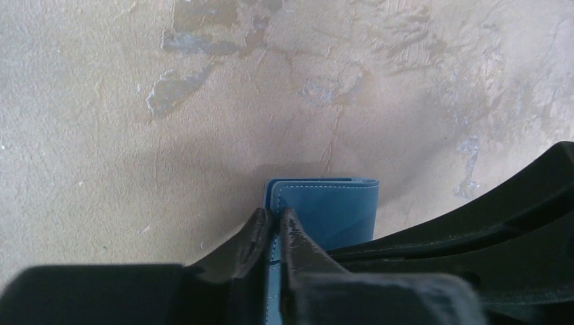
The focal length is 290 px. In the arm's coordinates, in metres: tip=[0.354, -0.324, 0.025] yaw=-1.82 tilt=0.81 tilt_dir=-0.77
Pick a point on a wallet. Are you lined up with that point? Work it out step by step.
Wallet: pixel (334, 202)
Going straight down, the gripper lands at: (265, 207)
Gap right in the picture ~ 0.031 m
Gap up in the picture ~ 0.004 m
Picture right, in the arm's axes = (cos(yaw), sin(yaw)) = (cos(-1.82), sin(-1.82)) = (-0.247, -0.969)
Picture up, in the arm's axes = (-sin(yaw), cos(yaw)) = (0.969, -0.247)
Move = gap right * picture right + gap up * picture up = 0.031 * (-0.247, -0.969) + 0.004 * (0.969, -0.247) = (-0.004, -0.031) m
Target = tip + move = (0.354, -0.324) + (-0.004, -0.031) = (0.350, -0.355) m
Distance to move = sqrt((-0.004)**2 + (-0.031)**2) = 0.031 m
Lined up (within 0.02 m)? 0.031 >= 0.02, so no
